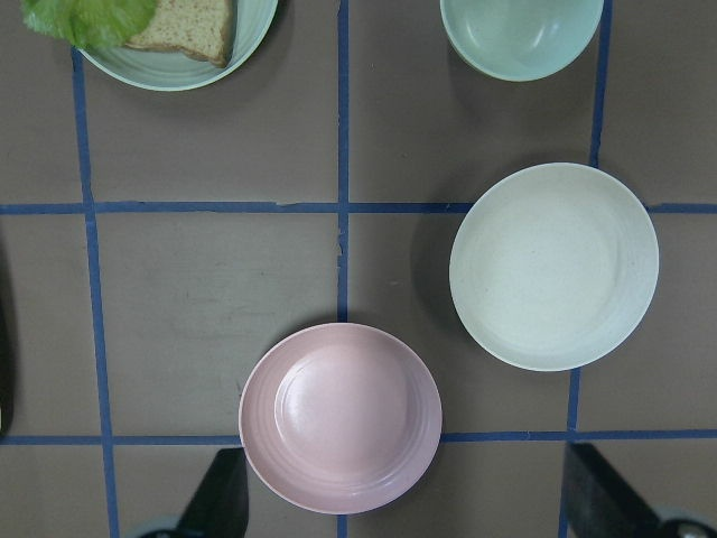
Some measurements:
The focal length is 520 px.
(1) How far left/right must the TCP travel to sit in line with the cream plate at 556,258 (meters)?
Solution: Maybe 0.177 meters to the right.
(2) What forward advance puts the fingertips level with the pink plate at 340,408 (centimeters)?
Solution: Approximately 36.5 centimeters.
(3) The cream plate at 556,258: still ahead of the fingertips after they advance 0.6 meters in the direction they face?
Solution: No.
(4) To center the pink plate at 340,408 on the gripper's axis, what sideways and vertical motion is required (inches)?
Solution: You'd move 1.5 inches to the left and 5.0 inches down.
